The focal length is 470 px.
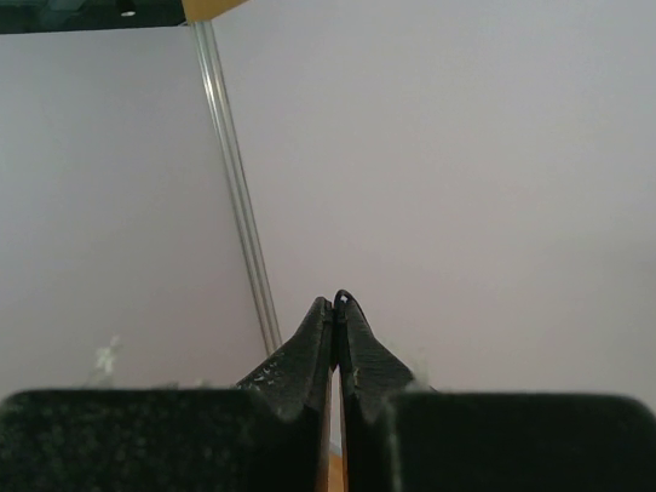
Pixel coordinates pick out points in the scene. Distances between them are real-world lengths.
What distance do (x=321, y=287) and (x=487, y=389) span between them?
373 mm

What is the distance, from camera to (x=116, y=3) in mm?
4499

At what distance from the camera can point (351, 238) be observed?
0.82 metres

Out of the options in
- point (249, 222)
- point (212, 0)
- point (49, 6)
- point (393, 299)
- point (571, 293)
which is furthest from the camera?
point (49, 6)

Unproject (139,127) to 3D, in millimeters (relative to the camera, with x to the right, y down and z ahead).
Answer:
(-360, -226, 905)

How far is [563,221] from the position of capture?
0.53 meters

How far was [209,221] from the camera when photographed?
1.02 meters

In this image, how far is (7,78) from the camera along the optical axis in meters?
0.77

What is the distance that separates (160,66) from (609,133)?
0.80m

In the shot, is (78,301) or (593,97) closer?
(593,97)

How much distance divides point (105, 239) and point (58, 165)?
0.15m

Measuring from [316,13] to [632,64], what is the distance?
45.7 centimetres

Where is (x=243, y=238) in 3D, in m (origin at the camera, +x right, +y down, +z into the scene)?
(-0.189, -0.018, 1.069)

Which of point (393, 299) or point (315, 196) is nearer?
point (393, 299)

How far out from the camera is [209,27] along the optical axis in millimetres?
939

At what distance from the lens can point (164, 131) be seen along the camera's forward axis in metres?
0.94

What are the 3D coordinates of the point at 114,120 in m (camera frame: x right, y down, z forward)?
(-0.395, -0.232, 0.876)

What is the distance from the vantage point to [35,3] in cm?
461.3

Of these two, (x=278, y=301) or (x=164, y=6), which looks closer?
(x=278, y=301)

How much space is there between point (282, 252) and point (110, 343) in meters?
0.38

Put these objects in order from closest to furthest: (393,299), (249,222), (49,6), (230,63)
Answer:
(393,299)
(230,63)
(249,222)
(49,6)

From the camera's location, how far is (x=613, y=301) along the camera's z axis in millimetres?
511

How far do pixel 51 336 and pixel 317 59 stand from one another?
0.67 meters
